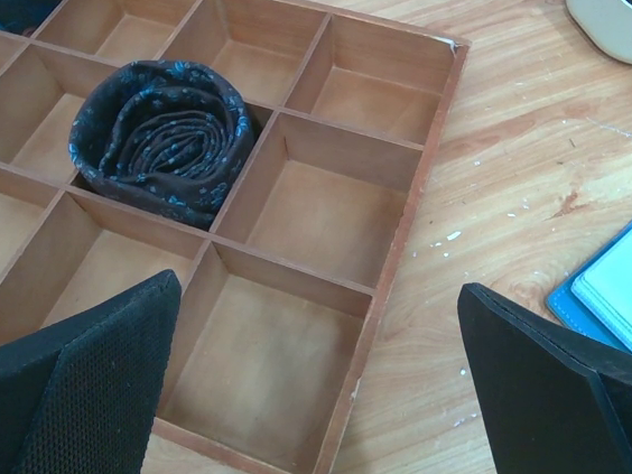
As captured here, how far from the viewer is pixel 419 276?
27.5cm

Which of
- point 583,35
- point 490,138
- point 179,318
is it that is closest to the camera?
point 179,318

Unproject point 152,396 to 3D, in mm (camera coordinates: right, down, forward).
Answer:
(-44, 43, 131)

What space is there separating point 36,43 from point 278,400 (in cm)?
25.7

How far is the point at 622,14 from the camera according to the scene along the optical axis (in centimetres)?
30.3

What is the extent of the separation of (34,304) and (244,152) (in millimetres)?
136

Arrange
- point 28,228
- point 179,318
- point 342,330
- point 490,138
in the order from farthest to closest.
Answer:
point 490,138 > point 28,228 > point 342,330 > point 179,318

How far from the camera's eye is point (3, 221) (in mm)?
293

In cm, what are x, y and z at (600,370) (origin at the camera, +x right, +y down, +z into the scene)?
(4.8, 2.2, 8.1)

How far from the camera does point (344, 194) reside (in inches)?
11.52

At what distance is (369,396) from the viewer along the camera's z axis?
250 mm

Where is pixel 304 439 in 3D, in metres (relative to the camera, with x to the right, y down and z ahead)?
(-0.006, 0.098, 0.235)

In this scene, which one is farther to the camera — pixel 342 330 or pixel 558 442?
pixel 342 330

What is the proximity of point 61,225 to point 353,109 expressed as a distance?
190 millimetres

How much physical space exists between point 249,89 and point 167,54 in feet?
0.20

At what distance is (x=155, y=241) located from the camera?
0.27 metres

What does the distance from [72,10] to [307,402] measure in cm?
29.0

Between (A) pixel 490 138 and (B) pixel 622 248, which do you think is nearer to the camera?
(B) pixel 622 248

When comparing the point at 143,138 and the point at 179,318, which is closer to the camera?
the point at 179,318

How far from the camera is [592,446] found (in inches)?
3.02

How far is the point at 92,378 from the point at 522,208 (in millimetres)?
261

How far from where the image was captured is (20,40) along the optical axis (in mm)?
298

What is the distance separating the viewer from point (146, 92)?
261mm
